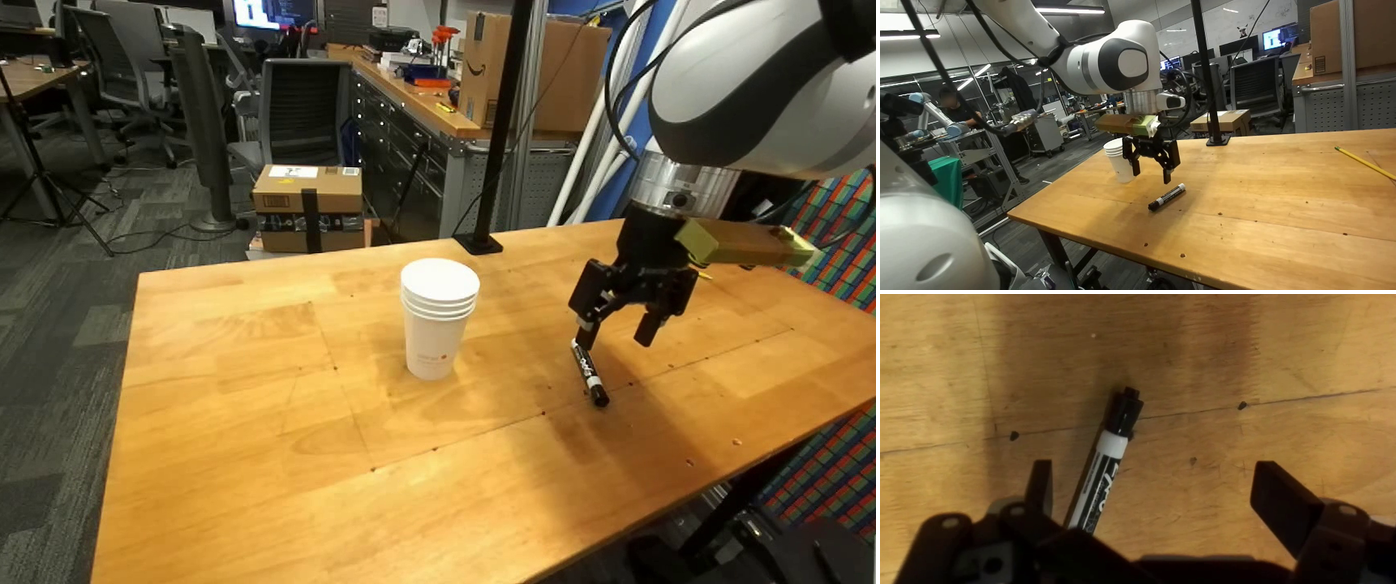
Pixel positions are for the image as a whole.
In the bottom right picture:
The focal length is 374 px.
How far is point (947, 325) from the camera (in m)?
0.211
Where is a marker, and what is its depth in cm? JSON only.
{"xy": [1106, 463], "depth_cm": 22.1}
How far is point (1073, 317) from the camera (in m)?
0.218
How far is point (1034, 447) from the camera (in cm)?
23.2
